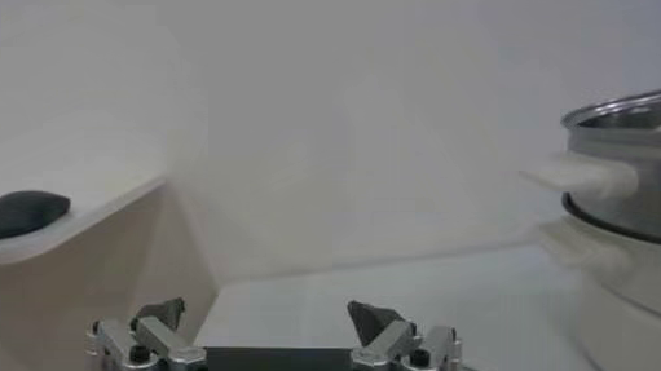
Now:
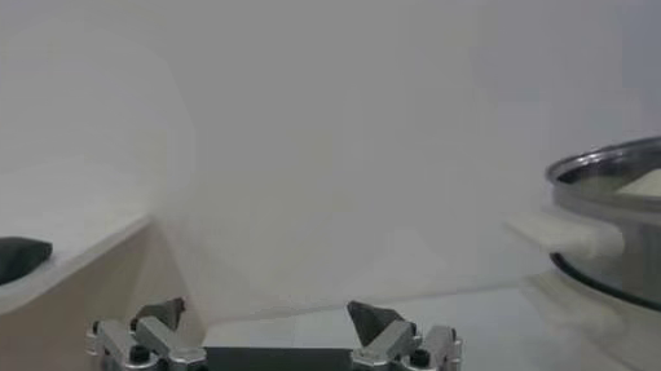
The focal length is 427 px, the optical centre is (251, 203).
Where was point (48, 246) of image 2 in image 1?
[67, 200]
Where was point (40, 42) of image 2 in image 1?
[52, 1]
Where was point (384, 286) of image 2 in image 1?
[395, 245]
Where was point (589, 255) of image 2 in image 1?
[601, 195]
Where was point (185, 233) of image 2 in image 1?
[198, 193]
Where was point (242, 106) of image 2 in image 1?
[255, 65]
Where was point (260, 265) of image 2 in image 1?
[272, 225]
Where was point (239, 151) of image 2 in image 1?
[252, 111]
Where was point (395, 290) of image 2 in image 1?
[405, 249]
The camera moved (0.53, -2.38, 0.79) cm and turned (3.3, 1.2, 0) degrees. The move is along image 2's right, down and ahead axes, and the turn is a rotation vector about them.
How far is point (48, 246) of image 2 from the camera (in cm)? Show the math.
In image 1: (67, 200)
Lens distortion: small
Without the rotation = (67, 200) rotated by (-3.3, -1.2, 0) degrees = (56, 225)
Shift in y = 225 - 246 = -21 px
Pixels from centre = 225 - 203 = 22 px
Depth = (focal length · move down - pixels from centre · move ahead) / shift = (427 · (-2.38) - 22 · 0.79) / (-21) = (-1016.26 - 17.38) / (-21) = -1033.64 / (-21) = 49.2 cm
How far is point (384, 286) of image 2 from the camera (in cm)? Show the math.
In image 1: (395, 245)
Lens distortion: small
Without the rotation = (395, 245) rotated by (-3.3, -1.2, 0) degrees = (386, 270)
Shift in y = 270 - 286 = -16 px
Pixels from centre = 270 - 203 = 67 px
Depth = (focal length · move down - pixels from centre · move ahead) / shift = (427 · (-2.38) - 67 · 0.79) / (-16) = (-1016.26 - 52.93) / (-16) = -1069.19 / (-16) = 66.8 cm
